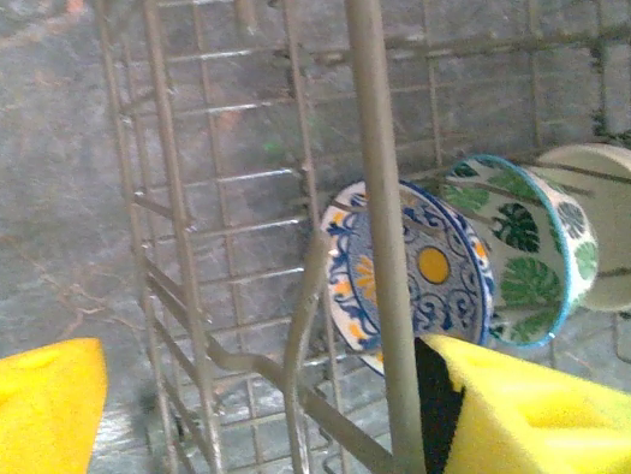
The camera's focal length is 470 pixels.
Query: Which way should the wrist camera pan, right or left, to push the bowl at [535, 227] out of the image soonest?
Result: left
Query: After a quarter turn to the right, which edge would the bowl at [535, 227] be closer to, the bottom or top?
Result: bottom
